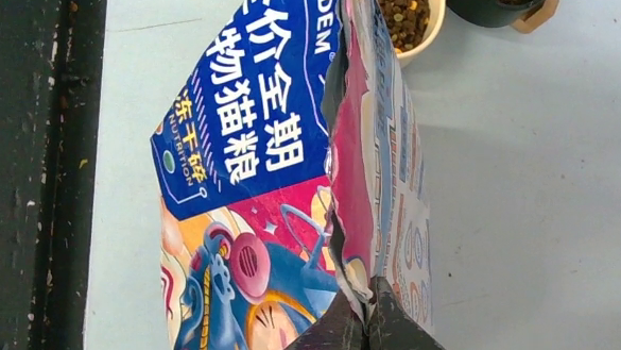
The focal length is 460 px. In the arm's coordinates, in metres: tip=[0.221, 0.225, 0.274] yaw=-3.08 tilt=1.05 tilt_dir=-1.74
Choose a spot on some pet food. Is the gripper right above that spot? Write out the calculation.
Pet food: pixel (401, 2)
Spot straight below the gripper: (260, 287)
Offset right in the picture ≈ 0.109 m
Offset up in the picture ≈ 0.251 m
Picture right, in the arm's axes = (cos(yaw), sin(yaw)) = (cos(-3.08), sin(-3.08)) = (-0.998, -0.062)
Picture up, in the arm's axes = (-sin(yaw), cos(yaw)) = (0.062, -0.998)
Move = offset right × picture right + offset up × picture up = 0.109 × (-0.998, -0.062) + 0.251 × (0.062, -0.998) = (-0.093, -0.257) m
Goal = tip + move = (0.221, 0.225) + (-0.093, -0.257) = (0.128, -0.032) m
Length of the move = √((-0.093)² + (-0.257)²) = 0.273 m
Lined up (within 0.02 m)? 0.273 ≥ 0.02, so no
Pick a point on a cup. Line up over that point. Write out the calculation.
Cup: pixel (483, 4)
Spot straight below the gripper: (260, 287)
Offset right in the picture ≈ 0.197 m
Offset up in the picture ≈ 0.270 m
Picture right, in the arm's axes = (cos(yaw), sin(yaw)) = (cos(-3.08), sin(-3.08)) = (-0.998, -0.062)
Picture up, in the arm's axes = (-sin(yaw), cos(yaw)) = (0.062, -0.998)
Move = offset right × picture right + offset up × picture up = 0.197 × (-0.998, -0.062) + 0.270 × (0.062, -0.998) = (-0.180, -0.282) m
Goal = tip + move = (0.221, 0.225) + (-0.180, -0.282) = (0.041, -0.057) m
Length of the move = √((-0.180)² + (-0.282)²) = 0.335 m
Lined up before the move (within 0.02 m)? 0.335 ≥ 0.02, so no
